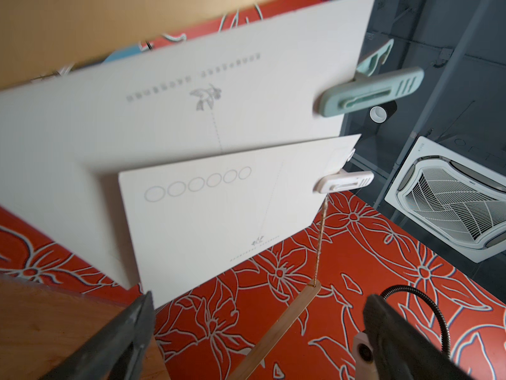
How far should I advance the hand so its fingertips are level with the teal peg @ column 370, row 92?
52 mm
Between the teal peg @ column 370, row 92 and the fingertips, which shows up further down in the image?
the fingertips
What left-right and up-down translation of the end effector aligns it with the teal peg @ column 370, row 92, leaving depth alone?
55 mm to the right, 78 mm up
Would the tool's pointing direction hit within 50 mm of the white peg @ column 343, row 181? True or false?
false
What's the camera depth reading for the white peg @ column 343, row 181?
166 mm
